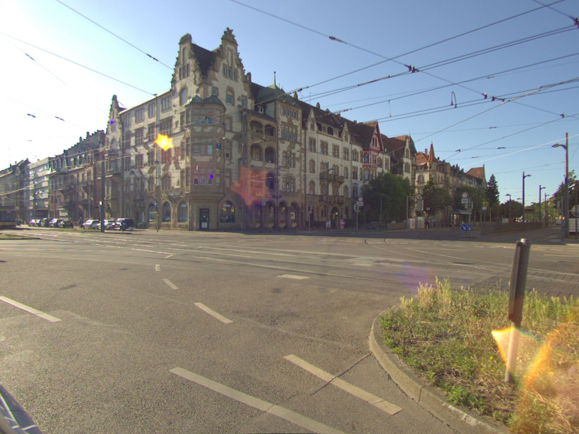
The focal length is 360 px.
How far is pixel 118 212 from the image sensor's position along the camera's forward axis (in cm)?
5866

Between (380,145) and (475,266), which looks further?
(380,145)

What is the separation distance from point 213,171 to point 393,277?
36.9 metres

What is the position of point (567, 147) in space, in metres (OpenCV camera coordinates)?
(24.33, -5.91, 31.78)

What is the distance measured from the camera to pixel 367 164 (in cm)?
7241

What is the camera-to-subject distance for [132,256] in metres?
15.1

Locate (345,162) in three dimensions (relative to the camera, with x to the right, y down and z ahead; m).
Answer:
(10.54, -10.00, 67.87)

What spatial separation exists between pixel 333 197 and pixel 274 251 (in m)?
47.9

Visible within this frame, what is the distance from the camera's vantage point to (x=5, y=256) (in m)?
14.7

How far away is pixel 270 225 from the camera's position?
52.3 metres

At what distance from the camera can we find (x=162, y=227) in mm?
49859

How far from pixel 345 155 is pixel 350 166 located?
233cm

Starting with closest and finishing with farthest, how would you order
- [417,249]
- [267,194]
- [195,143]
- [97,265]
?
[97,265], [417,249], [195,143], [267,194]

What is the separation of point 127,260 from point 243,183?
91.1ft

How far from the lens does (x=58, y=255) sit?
15432mm

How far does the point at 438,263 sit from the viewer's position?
13.0 m

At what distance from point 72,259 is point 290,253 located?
9020mm

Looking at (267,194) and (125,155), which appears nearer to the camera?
(267,194)

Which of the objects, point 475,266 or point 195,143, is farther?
point 195,143

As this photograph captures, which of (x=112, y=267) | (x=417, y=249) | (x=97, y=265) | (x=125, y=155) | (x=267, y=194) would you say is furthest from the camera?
(x=125, y=155)

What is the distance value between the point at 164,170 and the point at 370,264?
141 ft

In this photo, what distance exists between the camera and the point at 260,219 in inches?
1905

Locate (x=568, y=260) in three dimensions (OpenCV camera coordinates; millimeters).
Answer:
(10655, 1614, 13871)
